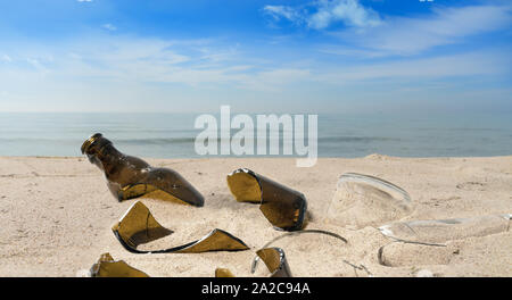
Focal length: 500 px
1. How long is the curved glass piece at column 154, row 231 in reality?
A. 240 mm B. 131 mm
B.
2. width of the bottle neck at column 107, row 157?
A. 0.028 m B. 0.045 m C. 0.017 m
A.
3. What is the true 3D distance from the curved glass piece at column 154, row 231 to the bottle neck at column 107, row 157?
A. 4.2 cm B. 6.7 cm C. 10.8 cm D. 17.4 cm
C.
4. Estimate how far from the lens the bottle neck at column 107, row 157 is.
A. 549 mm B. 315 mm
A.
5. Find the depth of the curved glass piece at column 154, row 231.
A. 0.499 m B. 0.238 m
A.
